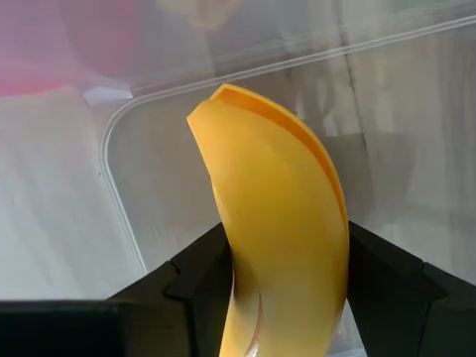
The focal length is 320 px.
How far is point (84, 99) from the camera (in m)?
0.097
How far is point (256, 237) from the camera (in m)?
0.082
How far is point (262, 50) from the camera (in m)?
0.097
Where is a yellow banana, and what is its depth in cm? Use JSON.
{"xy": [278, 194], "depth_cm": 7.9}
